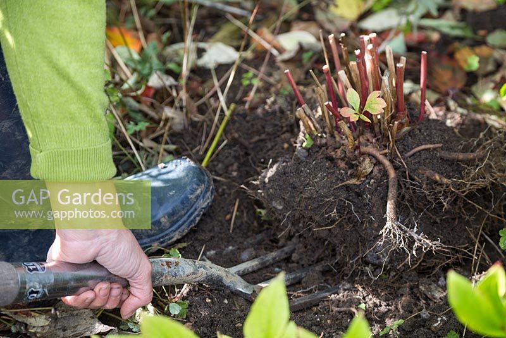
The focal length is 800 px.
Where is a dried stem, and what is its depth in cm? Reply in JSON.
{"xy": [422, 85], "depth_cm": 118.1}
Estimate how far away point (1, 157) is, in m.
1.136
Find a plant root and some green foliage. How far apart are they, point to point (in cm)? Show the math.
Plant root: at (391, 223), depth ≈ 109.8 cm
Green foliage: at (369, 106), depth ≈ 108.6 cm
Gap across the image ≈ 16.2 cm
Depth gap = 109.8 - 108.6 = 1.2 cm
Total distance = √(gap across the image² + depth gap²) = √(16.2² + 1.2²) = 16.2 cm
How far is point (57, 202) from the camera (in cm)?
99.2
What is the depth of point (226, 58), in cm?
157.4
